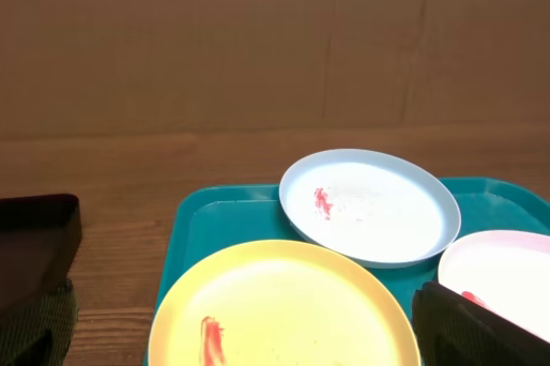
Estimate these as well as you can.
How far away from the fingertips is the turquoise tray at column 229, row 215? Measure in cm. Roughly is fine.
=> 30 cm.
Specify the displacement of the fingertips to the yellow-green plate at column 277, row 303, resolved along the gripper's left-right, up-down and forward-back axes. Measure in cm. Roughly is fine.
=> Right by 3 cm, down by 15 cm, forward by 14 cm.
